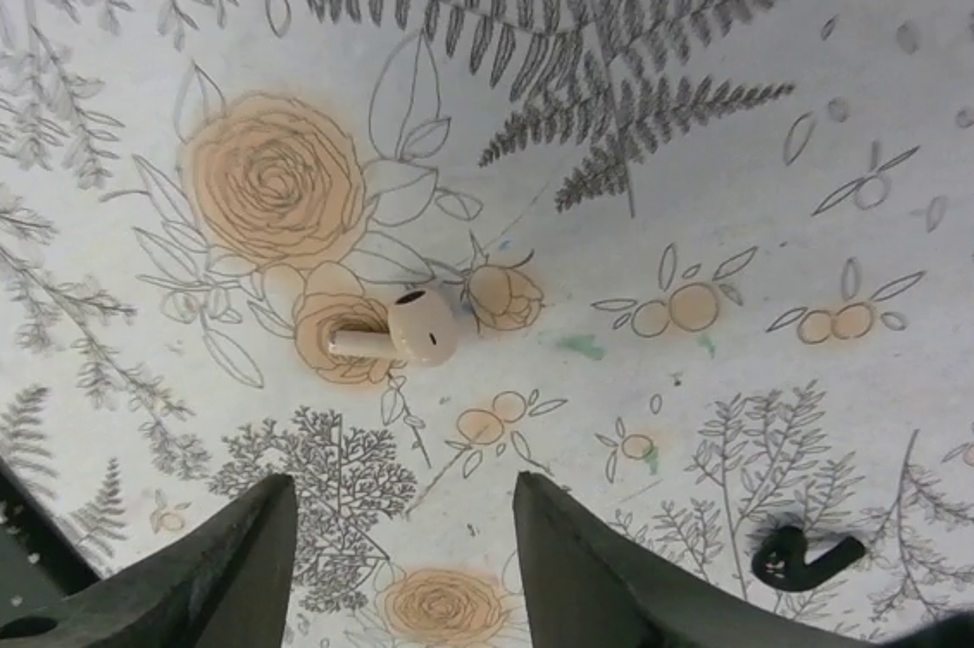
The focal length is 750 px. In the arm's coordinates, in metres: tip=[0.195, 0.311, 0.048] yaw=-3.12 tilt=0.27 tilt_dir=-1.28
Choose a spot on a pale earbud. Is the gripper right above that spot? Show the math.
Pale earbud: at (419, 342)
Going straight down, the gripper lands at: (419, 364)
Error right in the image ≈ 0.000 m
Error up in the image ≈ 0.011 m
Image right, in the arm's axes = (cos(yaw), sin(yaw)) = (cos(-3.12), sin(-3.12)) = (-1.000, -0.022)
Image up, in the arm's axes = (-sin(yaw), cos(yaw)) = (0.022, -1.000)
Move = error right * image right + error up * image up = 0.000 * (-1.000, -0.022) + 0.011 * (0.022, -1.000) = (0.000, -0.011) m
Goal = tip + move = (0.195, 0.311) + (0.000, -0.011) = (0.195, 0.300) m
Distance to move = sqrt(0.000^2 + (-0.011)^2) = 0.011 m
Lined up (within 0.02 m)? 0.011 < 0.02, so yes
